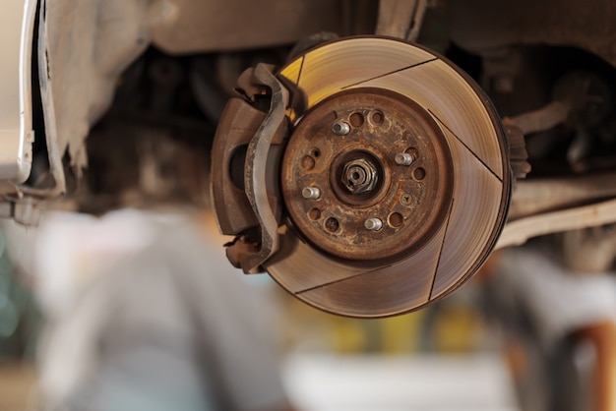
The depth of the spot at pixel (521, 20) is 1.4 m.
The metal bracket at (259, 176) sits 1.1 m from the camera.
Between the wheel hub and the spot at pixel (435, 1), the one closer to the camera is the wheel hub.
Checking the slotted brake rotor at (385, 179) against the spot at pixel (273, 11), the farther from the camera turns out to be the spot at pixel (273, 11).
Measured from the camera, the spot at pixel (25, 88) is 1.2 m away.
